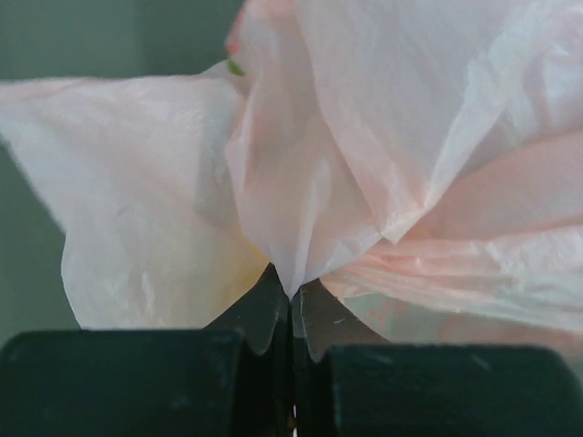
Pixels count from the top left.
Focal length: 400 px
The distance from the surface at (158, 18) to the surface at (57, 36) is 0.056 m.
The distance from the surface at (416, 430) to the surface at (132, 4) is 0.260 m.
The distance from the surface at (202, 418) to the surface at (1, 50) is 0.260 m.
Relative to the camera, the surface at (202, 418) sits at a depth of 0.031 m.
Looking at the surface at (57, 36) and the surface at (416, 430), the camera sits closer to the surface at (416, 430).
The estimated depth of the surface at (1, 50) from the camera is 0.214 m.
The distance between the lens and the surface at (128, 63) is 0.224 m.
